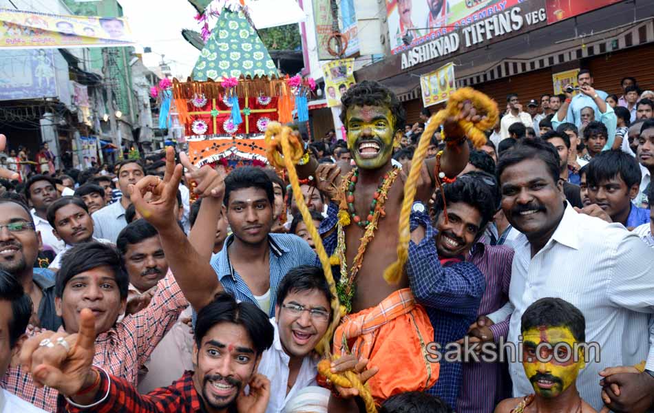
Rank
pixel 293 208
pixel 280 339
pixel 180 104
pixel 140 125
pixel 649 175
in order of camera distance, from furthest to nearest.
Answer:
1. pixel 140 125
2. pixel 180 104
3. pixel 293 208
4. pixel 649 175
5. pixel 280 339

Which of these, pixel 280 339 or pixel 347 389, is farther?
pixel 280 339

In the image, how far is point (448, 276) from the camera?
2203 mm

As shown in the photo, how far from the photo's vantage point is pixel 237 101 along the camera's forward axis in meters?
7.06

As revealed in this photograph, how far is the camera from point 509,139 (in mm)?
5855

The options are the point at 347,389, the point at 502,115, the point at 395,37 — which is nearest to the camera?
the point at 347,389

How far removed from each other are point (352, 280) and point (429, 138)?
74 centimetres

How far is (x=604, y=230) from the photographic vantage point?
2.26 meters

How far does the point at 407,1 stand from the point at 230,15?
1247cm

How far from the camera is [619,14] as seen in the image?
9008 mm

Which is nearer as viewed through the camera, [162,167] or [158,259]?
[158,259]

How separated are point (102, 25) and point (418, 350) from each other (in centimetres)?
986

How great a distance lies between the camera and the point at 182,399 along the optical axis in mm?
2135

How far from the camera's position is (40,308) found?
9.77 feet

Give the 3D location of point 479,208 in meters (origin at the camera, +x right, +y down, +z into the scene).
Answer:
(0.70, 0.01, 2.55)

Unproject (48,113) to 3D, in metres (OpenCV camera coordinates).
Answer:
(-8.88, -2.98, 17.75)

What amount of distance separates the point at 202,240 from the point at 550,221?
1.51m

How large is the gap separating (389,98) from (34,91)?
605 inches

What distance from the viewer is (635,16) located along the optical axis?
28.6ft

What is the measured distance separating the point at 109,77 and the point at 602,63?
28789mm

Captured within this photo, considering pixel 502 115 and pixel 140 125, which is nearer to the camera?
pixel 502 115

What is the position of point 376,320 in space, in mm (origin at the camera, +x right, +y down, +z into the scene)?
(201, 460, 2246)

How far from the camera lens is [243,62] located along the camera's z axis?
23.6ft
